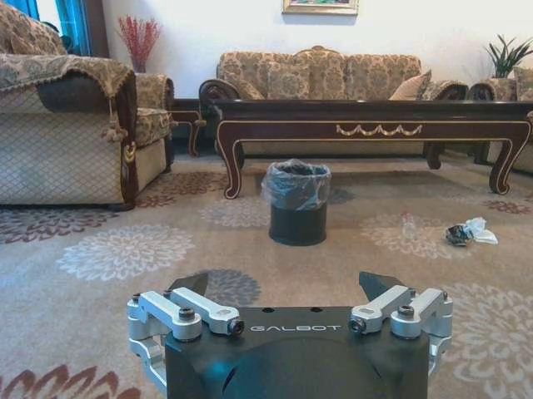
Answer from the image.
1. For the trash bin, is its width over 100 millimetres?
Yes
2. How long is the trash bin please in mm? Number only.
350
